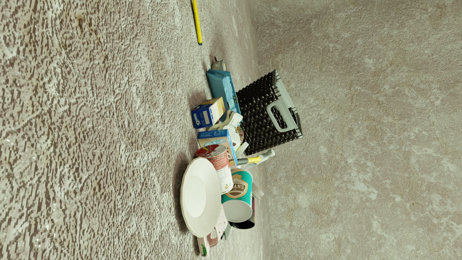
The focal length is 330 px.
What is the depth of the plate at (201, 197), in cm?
80.1
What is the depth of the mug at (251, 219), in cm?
114.7
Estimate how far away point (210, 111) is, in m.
0.970
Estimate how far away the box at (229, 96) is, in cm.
118.1
